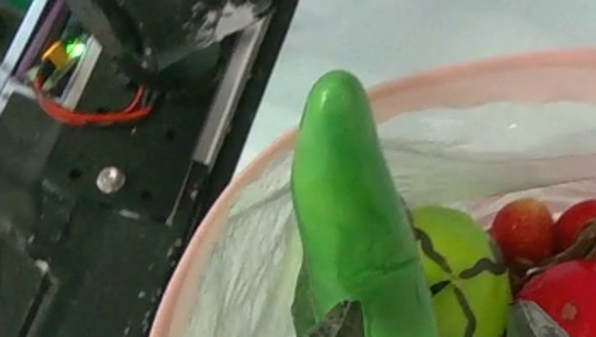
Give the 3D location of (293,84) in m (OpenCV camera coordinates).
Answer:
(-0.001, -0.053, 0.485)

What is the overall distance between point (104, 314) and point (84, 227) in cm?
5.1

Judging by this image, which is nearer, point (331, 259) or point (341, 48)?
point (331, 259)

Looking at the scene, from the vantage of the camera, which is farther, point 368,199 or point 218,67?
point 218,67

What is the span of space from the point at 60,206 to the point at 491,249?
0.882 ft

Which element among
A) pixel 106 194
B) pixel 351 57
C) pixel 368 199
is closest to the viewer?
pixel 368 199

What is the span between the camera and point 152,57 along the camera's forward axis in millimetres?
355

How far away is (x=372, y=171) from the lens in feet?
0.441

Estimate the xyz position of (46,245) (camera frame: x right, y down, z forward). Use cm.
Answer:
(-13.6, 4.4, 43.4)

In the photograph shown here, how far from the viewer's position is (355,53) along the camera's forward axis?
497 mm

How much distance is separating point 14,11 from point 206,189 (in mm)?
156

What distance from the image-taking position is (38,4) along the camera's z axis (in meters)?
0.484

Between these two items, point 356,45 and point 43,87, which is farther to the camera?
point 356,45

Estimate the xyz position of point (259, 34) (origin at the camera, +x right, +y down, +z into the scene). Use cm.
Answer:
(-2.2, -8.5, 49.1)

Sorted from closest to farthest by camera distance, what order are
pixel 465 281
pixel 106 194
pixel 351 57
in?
1. pixel 465 281
2. pixel 106 194
3. pixel 351 57

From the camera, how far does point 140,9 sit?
33.9cm

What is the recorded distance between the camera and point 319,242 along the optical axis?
0.141 m

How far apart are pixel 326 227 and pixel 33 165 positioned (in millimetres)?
344

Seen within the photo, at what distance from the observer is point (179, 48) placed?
0.356 meters

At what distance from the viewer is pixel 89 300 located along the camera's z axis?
16.87 inches

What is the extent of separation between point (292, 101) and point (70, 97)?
0.128 m

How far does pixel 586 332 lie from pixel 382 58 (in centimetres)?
29.2

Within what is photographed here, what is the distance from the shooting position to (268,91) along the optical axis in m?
0.481
